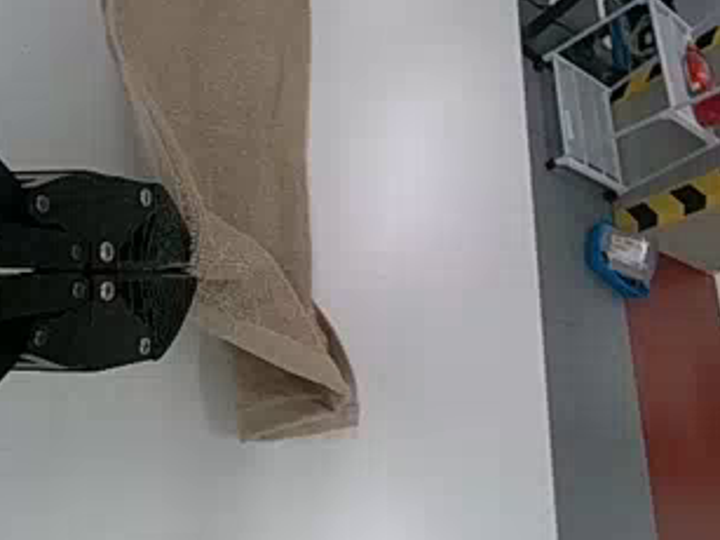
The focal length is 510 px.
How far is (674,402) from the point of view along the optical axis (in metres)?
2.057

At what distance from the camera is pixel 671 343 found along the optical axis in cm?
217.5

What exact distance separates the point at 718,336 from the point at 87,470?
2.891m

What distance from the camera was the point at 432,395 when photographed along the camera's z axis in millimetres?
394

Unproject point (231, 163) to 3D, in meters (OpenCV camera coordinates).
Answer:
(-0.086, -0.071, 0.341)

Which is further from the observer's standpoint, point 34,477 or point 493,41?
point 493,41

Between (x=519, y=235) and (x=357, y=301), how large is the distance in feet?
0.696

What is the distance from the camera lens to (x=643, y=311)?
213.0 centimetres

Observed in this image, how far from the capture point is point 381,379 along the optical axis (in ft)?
1.228

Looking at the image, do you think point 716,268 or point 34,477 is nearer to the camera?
point 34,477

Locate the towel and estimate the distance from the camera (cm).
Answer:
[238,130], 35.1 cm

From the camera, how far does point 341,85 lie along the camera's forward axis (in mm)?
440

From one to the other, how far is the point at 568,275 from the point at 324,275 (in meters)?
1.726

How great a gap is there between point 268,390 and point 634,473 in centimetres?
191.9

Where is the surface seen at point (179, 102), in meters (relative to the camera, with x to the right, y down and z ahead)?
(-0.117, -0.108, 0.329)

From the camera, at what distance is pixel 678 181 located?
1992 mm

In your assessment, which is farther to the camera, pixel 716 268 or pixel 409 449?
pixel 716 268

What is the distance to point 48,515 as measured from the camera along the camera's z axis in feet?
0.821
